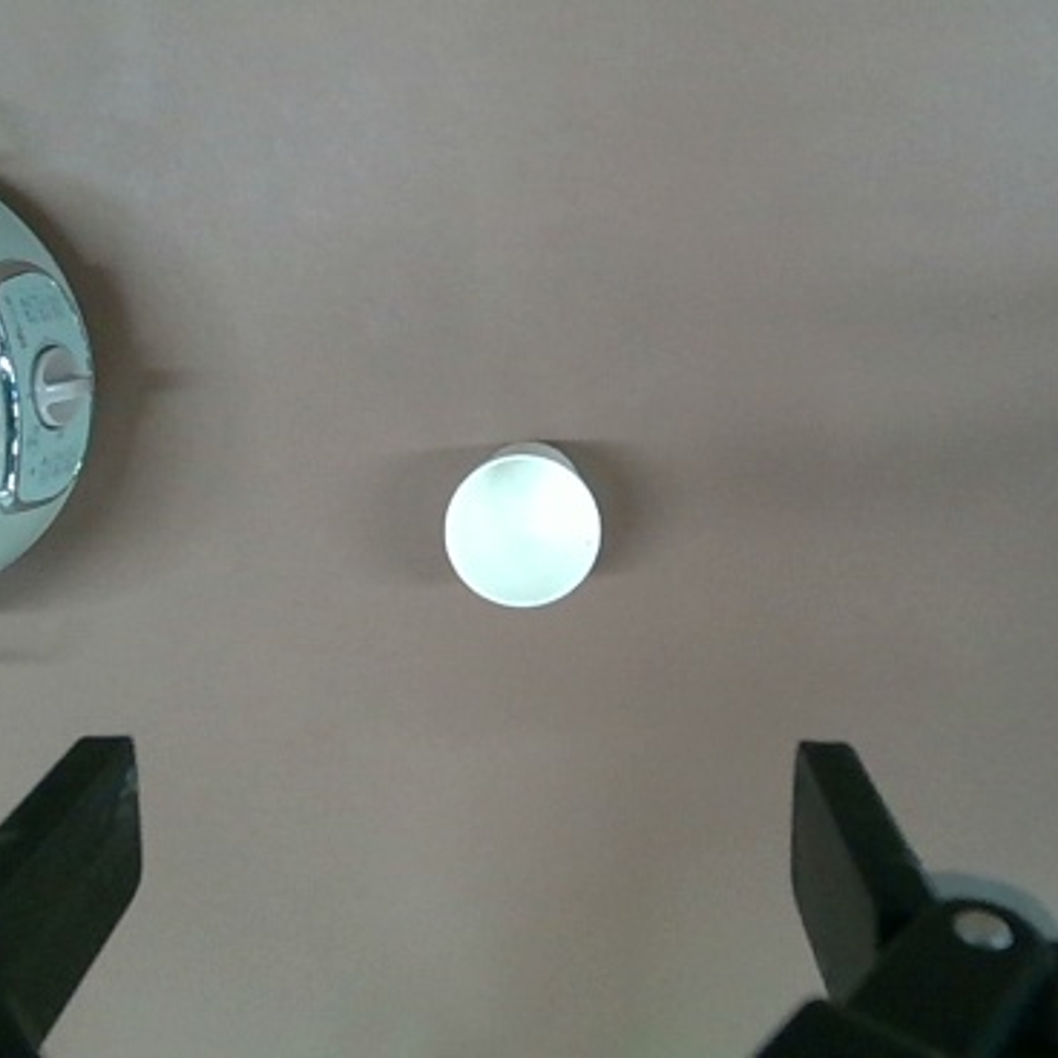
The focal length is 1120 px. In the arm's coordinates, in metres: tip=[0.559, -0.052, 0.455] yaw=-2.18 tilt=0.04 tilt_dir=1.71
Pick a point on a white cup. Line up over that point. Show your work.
White cup: at (521, 524)
Spot straight below the gripper: (545, 394)
Error right in the picture ≈ -0.010 m
Error up in the picture ≈ -0.054 m
Picture right, in the arm's axes = (cos(yaw), sin(yaw)) = (cos(-2.18), sin(-2.18)) = (-0.572, -0.820)
Picture up, in the arm's axes = (-sin(yaw), cos(yaw)) = (0.820, -0.572)
Move = error right × picture right + error up × picture up = -0.010 × (-0.572, -0.820) + (-0.054) × (0.820, -0.572) = (-0.039, 0.039) m
Goal = tip + move = (0.559, -0.052) + (-0.039, 0.039) = (0.520, -0.013) m
Distance to move = √((-0.039)² + 0.039²) = 0.055 m
Lined up before moving (within 0.02 m)? 0.055 ≥ 0.02, so no
